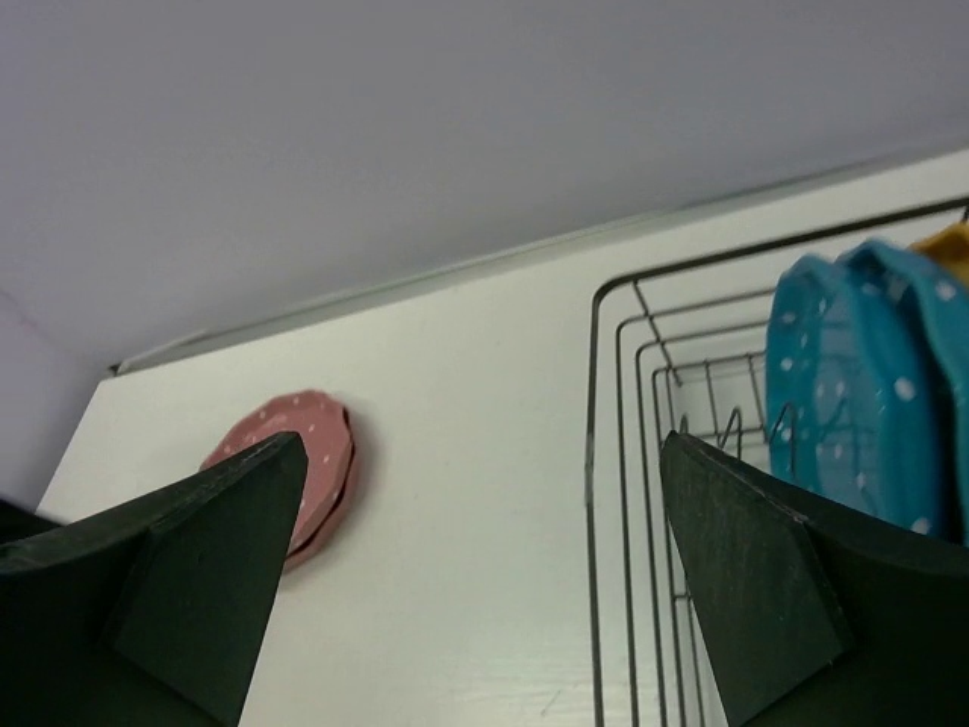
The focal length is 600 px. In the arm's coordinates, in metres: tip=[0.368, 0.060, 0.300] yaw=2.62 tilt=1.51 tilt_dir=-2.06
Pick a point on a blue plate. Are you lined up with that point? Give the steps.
Blue plate: at (850, 390)
Where the gripper would land, going straight down: (689, 663)
Gap right in the image ≈ 0.107 m
Gap up in the image ≈ 0.066 m
Image right, in the arm's axes = (cos(yaw), sin(yaw)) = (cos(2.62), sin(2.62)) = (-0.867, 0.498)
Image up, in the arm's axes = (-sin(yaw), cos(yaw)) = (-0.498, -0.867)
Move = gap right × image right + gap up × image up = 0.107 × (-0.867, 0.498) + 0.066 × (-0.498, -0.867) = (-0.126, -0.004) m
Goal = tip + move = (0.368, 0.060) + (-0.126, -0.004) = (0.242, 0.056) m
Distance to move = √((-0.126)² + (-0.004)²) = 0.126 m
Lined up (within 0.02 m)? 0.126 ≥ 0.02, so no
